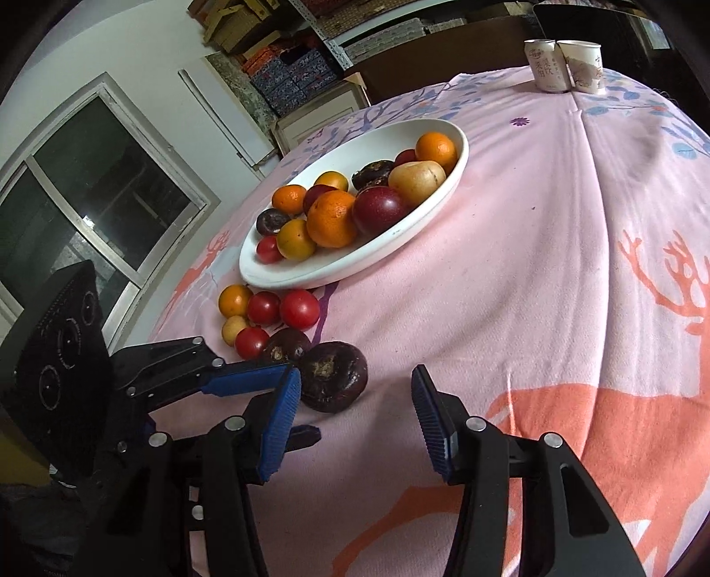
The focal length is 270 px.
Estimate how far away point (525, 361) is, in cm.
10.5
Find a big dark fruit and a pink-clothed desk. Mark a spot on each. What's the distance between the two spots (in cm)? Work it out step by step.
Big dark fruit: pixel (333, 377), depth: about 13.6 cm
Pink-clothed desk: pixel (533, 266), depth: about 13.0 cm
Gap in the image plane: about 12.5 cm
Depth gap = 13.6 - 13.0 = 0.6 cm
Straight-line distance = sqrt(gap in the image plane^2 + depth gap^2) = sqrt(12.5^2 + 0.6^2) = 12.5 cm
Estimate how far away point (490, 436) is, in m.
0.068
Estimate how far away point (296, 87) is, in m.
1.171
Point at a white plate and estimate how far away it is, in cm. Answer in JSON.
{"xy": [390, 239], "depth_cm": 15.7}
